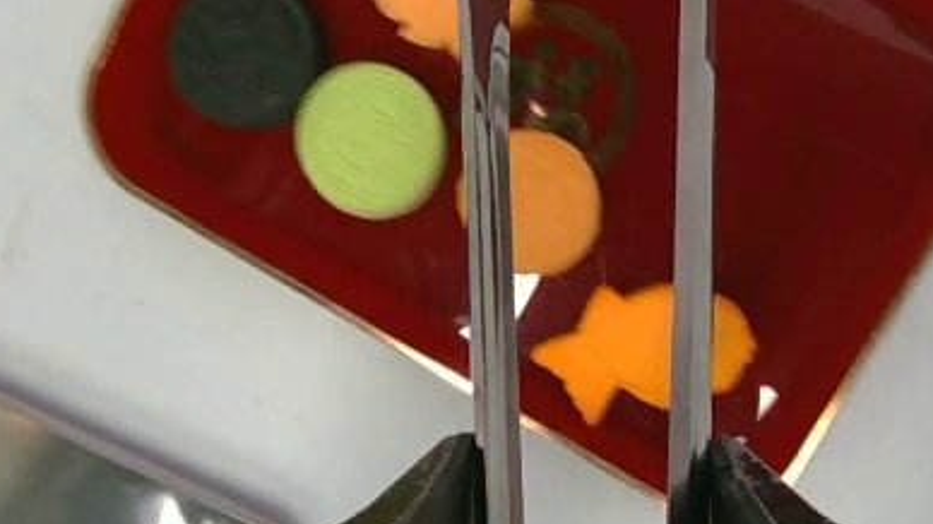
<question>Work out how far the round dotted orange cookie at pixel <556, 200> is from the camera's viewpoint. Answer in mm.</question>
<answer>Around 276 millimeters.</answer>
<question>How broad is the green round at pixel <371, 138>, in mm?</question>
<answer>Somewhere near 45 millimeters.</answer>
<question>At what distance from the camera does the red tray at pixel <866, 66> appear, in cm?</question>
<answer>Maybe 27.2 centimeters.</answer>
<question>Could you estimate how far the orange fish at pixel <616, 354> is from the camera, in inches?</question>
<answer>Around 10.8 inches.</answer>
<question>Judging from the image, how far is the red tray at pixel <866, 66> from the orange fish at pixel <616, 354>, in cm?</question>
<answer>Just about 11.1 centimeters.</answer>
